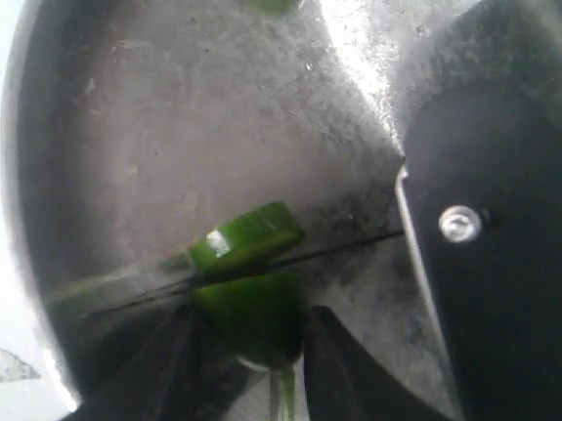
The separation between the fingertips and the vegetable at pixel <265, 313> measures 1 centimeter.
